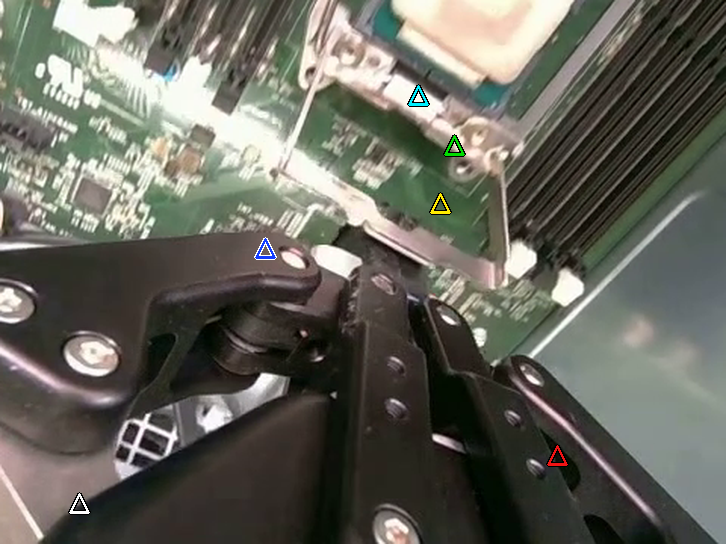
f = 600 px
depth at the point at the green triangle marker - 188 mm
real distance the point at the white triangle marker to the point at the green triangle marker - 154 mm
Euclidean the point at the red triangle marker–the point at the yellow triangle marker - 111 mm
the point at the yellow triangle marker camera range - 203 mm
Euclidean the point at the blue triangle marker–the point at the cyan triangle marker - 88 mm
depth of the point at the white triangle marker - 58 mm
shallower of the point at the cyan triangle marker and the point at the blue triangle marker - The point at the blue triangle marker
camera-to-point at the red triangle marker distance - 107 mm
